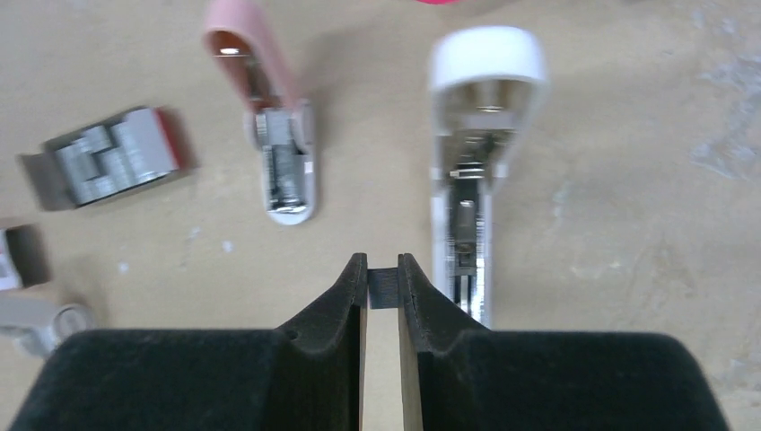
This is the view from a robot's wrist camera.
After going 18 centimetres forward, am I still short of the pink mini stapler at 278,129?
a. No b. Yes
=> a
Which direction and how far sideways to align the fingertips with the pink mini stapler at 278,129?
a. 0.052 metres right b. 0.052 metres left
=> b
